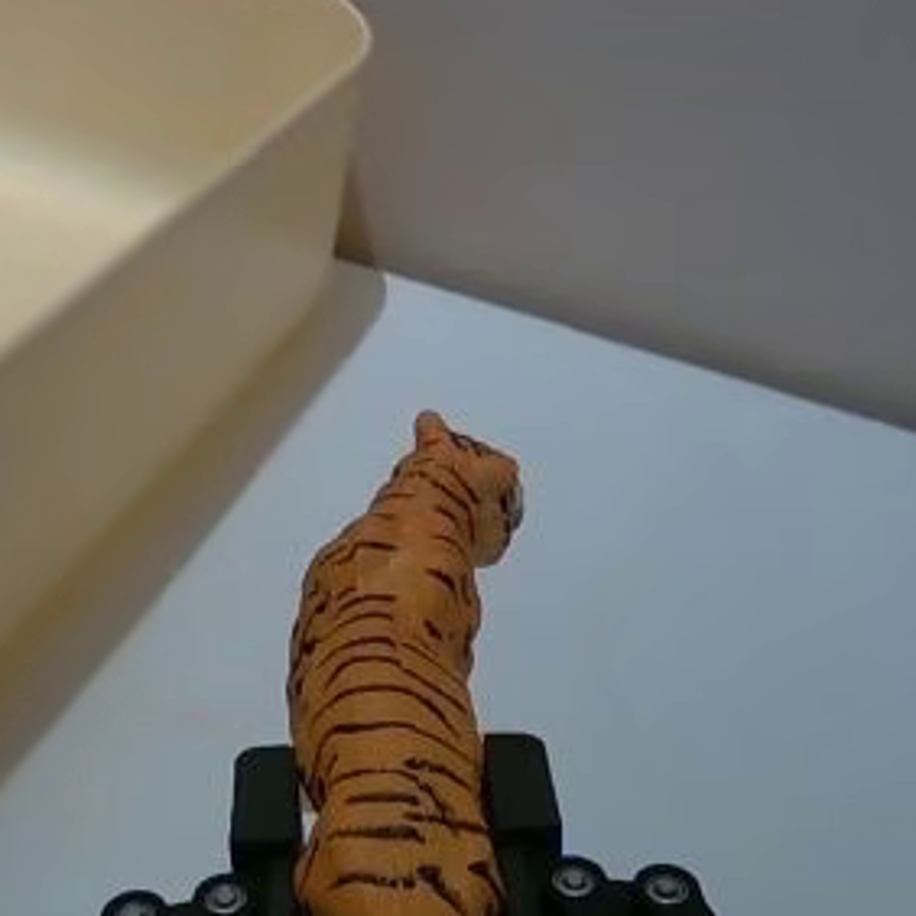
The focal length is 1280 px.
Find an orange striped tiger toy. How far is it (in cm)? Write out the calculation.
Location: (394, 712)
Edges: (291, 725), (482, 736)
Apparent size = sqrt((482 - 291)**2 + (736 - 725)**2) = 191 px
Real size ~ 2.5 cm
Distance = focal length * real size / apparent size = 1280 * 2.5 / 191 = 16.8 cm
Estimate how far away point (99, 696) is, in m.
0.260
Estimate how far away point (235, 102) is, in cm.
37.3
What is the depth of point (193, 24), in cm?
36.6
